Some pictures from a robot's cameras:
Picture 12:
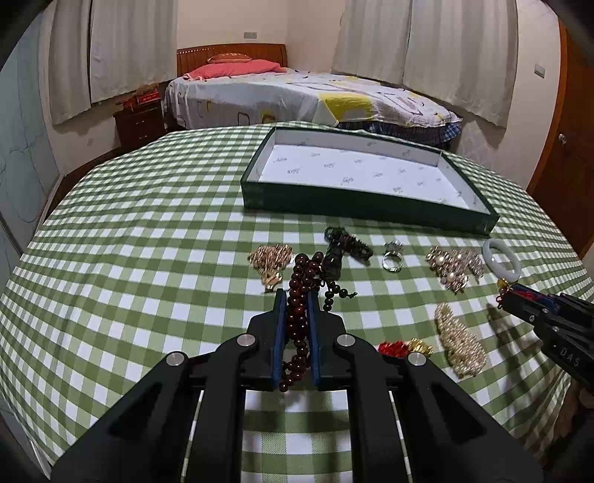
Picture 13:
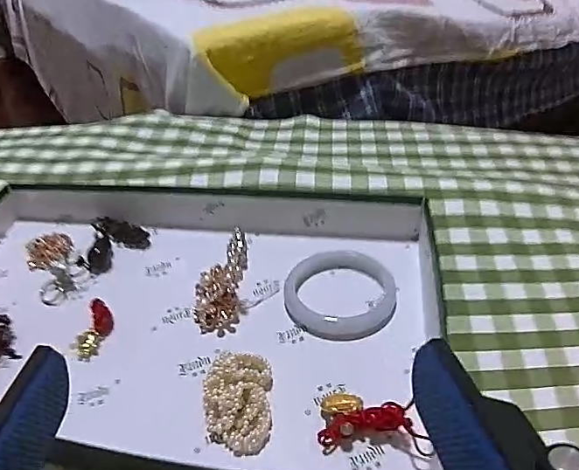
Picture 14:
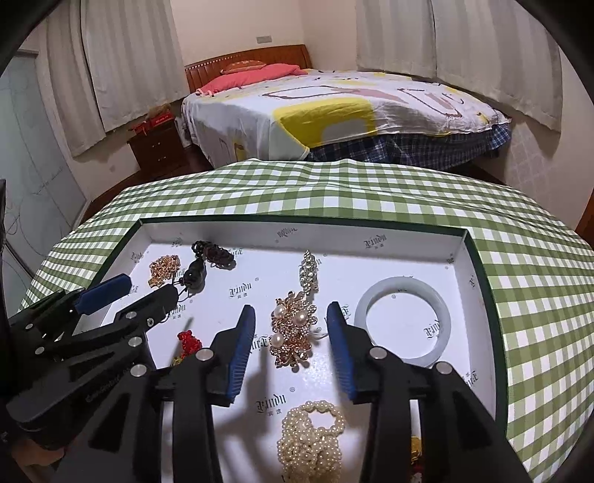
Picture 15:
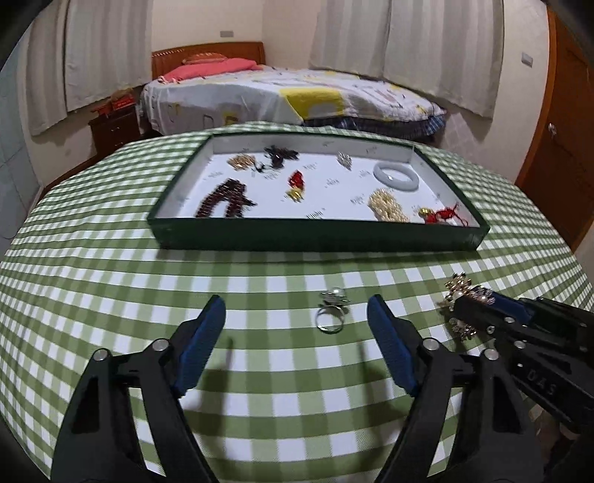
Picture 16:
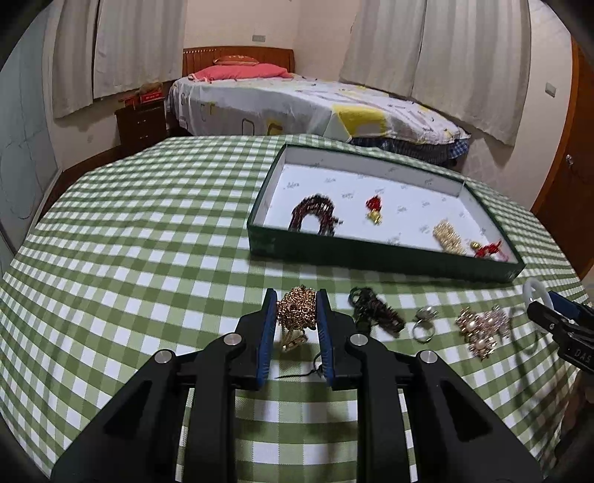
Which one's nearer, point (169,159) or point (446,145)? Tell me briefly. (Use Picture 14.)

The nearer one is point (446,145).

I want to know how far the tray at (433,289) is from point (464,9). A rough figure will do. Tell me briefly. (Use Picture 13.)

It comes to 66 cm.

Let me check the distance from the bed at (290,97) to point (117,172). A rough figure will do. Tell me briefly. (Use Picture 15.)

Somewhere around 41 cm.

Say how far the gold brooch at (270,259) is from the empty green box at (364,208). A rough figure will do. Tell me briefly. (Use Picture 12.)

They're about 11 cm apart.

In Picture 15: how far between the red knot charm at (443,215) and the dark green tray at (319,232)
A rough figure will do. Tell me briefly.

The distance is about 15 cm.

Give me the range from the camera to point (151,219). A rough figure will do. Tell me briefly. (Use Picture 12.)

Estimated at 22 cm.

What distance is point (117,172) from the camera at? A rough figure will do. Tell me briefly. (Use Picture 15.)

The depth is 29 cm.

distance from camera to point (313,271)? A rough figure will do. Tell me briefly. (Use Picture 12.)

Point (313,271) sits about 14 cm away.

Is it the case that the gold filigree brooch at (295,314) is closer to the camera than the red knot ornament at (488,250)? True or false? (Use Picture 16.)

True.

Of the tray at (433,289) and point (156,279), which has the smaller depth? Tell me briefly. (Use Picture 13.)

The tray at (433,289).

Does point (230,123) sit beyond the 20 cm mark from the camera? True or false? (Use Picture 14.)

True.

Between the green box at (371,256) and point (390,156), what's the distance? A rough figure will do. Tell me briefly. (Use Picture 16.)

It comes to 43 cm.

